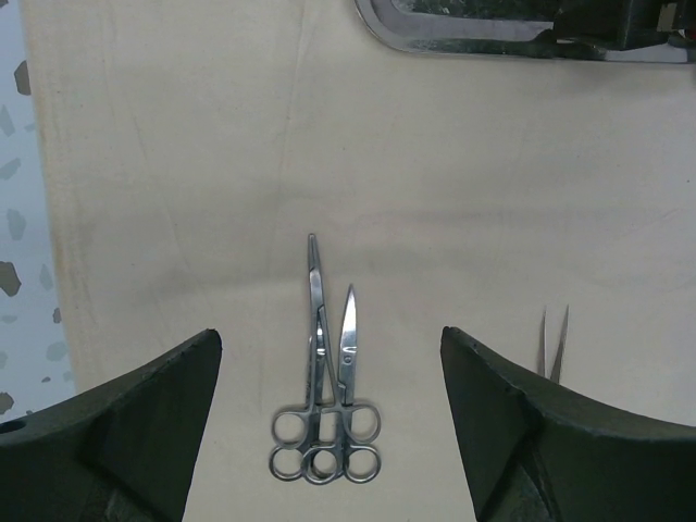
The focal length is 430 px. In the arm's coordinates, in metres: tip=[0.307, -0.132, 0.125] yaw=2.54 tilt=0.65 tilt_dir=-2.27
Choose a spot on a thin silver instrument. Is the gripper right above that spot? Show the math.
Thin silver instrument: pixel (346, 443)
Spot straight below the gripper: (324, 270)
Gap right in the picture ≈ 0.014 m
Gap up in the picture ≈ -0.118 m
Picture right, in the arm's axes = (cos(yaw), sin(yaw)) = (cos(2.54), sin(2.54)) = (-0.824, 0.566)
Picture up, in the arm's axes = (-sin(yaw), cos(yaw)) = (-0.566, -0.824)
Move = gap right × picture right + gap up × picture up = 0.014 × (-0.824, 0.566) + (-0.118) × (-0.566, -0.824) = (0.055, 0.105) m
New position = tip + move = (0.307, -0.132) + (0.055, 0.105) = (0.362, -0.027) m
Distance to move = √(0.055² + 0.105²) = 0.119 m
Lined up (within 0.02 m)? 0.119 ≥ 0.02, so no
